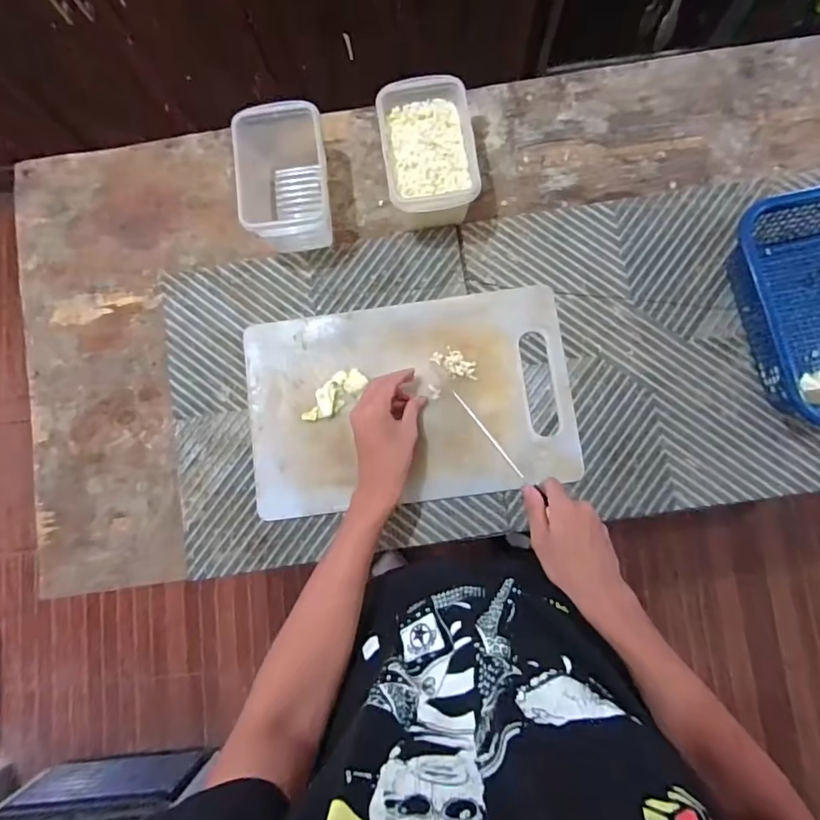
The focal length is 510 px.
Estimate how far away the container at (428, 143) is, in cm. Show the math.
Opposite edges: (417, 77), (438, 211)
Physical size ≈ 17.0 cm
Size in the image = sqrt((438 - 417)^2 + (211 - 77)^2) = 136 px
Distance from the camera = focal length * physical size / size in the image = 510 * 17.0 / 136 = 63.8 cm
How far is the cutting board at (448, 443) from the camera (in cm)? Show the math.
Opposite edges: (250, 423), (569, 382)
Physical size ≈ 40.2 cm
Size in the image = sqrt((569 - 250)^2 + (423 - 382)^2) = 322 px
Distance from the camera = focal length * physical size / size in the image = 510 * 40.2 / 322 = 63.7 cm
